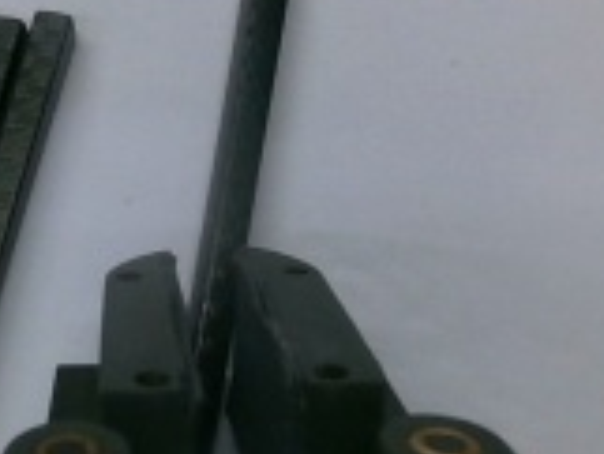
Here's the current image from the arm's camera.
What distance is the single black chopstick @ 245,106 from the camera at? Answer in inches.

About 4.9 in.

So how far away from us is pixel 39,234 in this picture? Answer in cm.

About 11.4 cm.

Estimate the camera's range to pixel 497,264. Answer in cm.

About 12.1 cm.

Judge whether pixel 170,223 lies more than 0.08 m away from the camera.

Yes.

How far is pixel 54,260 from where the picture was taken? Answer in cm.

About 11.3 cm.

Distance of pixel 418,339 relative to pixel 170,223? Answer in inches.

About 1.5 in.

